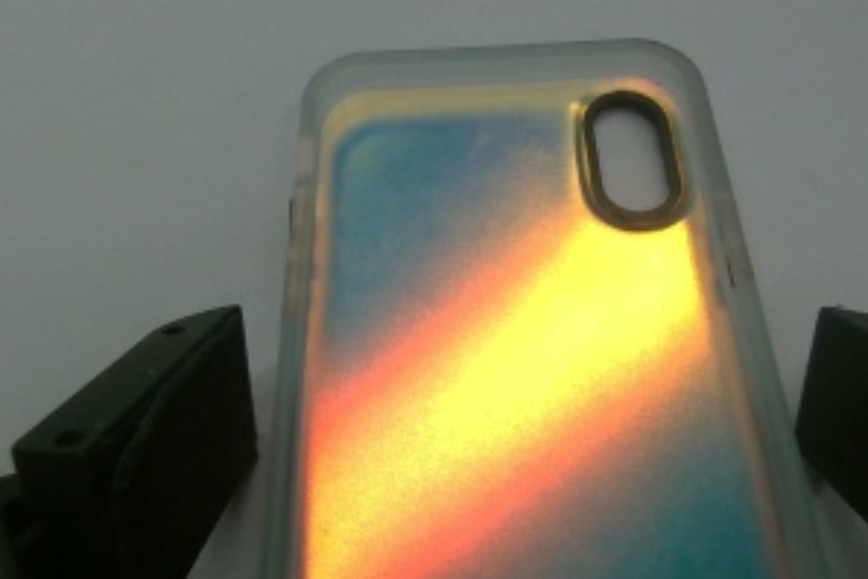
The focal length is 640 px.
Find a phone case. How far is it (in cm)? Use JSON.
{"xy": [527, 405], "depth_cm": 10.1}
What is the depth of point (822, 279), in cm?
11.0
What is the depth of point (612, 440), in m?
0.098
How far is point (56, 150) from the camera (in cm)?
12.5
